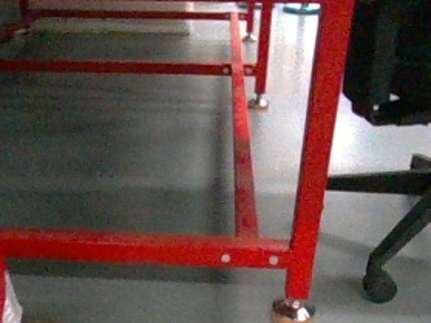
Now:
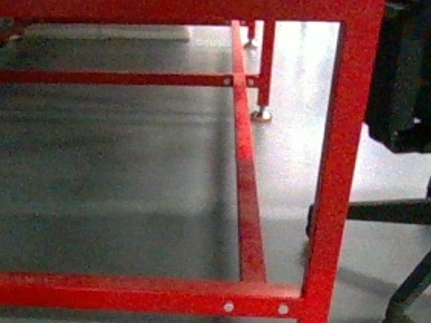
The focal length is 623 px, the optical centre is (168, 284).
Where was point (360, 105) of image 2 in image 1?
[338, 79]
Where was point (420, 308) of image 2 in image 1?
[397, 267]
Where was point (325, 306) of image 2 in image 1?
[310, 259]
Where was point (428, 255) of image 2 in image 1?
[404, 220]
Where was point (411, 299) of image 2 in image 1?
[387, 256]
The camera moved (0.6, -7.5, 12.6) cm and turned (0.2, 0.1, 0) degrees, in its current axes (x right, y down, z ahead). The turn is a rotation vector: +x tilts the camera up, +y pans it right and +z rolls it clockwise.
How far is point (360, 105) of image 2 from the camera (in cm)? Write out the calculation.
Match in image 1: (338, 79)
Lens distortion: small
Corrected for the turn = (338, 79) rotated by (-0.2, -0.1, 0) degrees = (337, 82)
Shift in x = 337 - 360 = -23 px
Pixels from centre = 337 - 168 = 169 px
Depth = (focal length * move right - pixels from centre * move ahead) / shift = (623 * 0.6 - 169 * 12.6) / (-23) = (373.8 - 2129.4) / (-23) = -1755.6 / (-23) = 76.3 cm
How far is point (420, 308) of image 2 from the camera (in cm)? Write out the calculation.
Match in image 1: (397, 267)
Lens distortion: small
Corrected for the turn = (397, 267) rotated by (-0.2, -0.1, 0) degrees = (396, 269)
Shift in y = 269 - 308 = -39 px
Pixels from centre = 269 - 284 = -15 px
Depth = (focal length * move down - pixels from centre * move ahead) / shift = (623 * (-7.5) - (-15) * 12.6) / (-39) = (-4672.5 - (-189)) / (-39) = -4483.5 / (-39) = 115.0 cm
